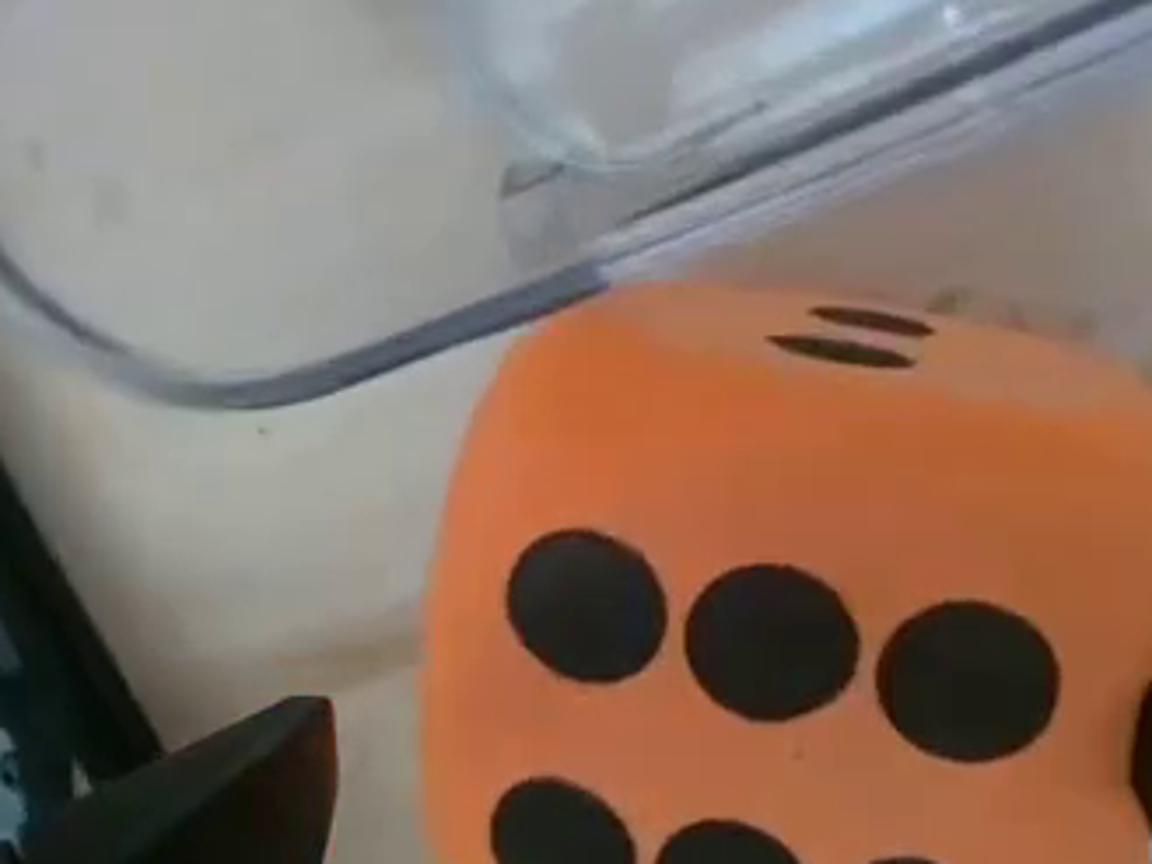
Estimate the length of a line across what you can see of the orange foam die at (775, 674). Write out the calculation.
Actual size ~ 6.8 cm
Edges: (429, 617), (1130, 734)
Apparent size = sqrt((1130 - 429)**2 + (734 - 617)**2) = 711 px
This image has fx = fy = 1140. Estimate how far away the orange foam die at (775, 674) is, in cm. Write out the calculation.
Depth = focal length * actual size / apparent size = 1140 * 6.8 / 711 = 10.9 cm
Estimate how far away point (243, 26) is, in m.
0.190
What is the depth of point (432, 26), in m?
0.181
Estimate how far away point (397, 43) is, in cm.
18.4
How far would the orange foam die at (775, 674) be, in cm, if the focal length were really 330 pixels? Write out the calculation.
Depth = focal length * actual size / apparent size = 330 * 6.8 / 711 = 3.2 cm
